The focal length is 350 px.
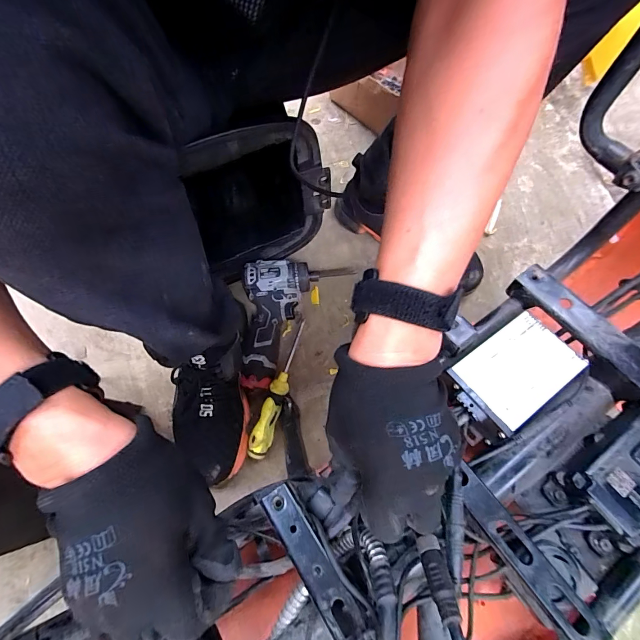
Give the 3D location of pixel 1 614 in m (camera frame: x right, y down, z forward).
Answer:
(-0.409, 0.378, 0.454)

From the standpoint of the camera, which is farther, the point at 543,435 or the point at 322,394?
the point at 322,394

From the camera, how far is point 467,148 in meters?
0.185

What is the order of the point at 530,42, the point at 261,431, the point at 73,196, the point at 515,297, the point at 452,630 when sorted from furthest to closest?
the point at 261,431, the point at 515,297, the point at 452,630, the point at 530,42, the point at 73,196

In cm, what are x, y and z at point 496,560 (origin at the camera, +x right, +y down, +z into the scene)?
(12.9, 17.7, 26.0)

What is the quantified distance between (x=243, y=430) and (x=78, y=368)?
11.90 inches

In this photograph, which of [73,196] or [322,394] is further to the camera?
[322,394]

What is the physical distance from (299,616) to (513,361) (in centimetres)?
26.0

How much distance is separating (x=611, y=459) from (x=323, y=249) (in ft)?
1.521

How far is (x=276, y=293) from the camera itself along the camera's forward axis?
54.0 cm

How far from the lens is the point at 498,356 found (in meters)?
0.310

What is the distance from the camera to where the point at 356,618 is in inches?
8.93

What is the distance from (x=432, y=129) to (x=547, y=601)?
0.303m

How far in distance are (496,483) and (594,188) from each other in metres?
0.617

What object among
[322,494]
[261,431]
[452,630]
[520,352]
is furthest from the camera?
[261,431]

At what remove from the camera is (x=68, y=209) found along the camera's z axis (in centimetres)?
14.7

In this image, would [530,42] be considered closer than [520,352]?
Yes

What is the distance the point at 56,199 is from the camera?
140 millimetres

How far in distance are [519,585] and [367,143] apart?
692 mm

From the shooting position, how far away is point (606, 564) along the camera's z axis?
26.6cm

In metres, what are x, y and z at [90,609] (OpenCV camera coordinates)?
(-0.116, 0.146, 0.178)

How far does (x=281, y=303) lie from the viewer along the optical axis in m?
0.540

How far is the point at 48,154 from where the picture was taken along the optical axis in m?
0.129
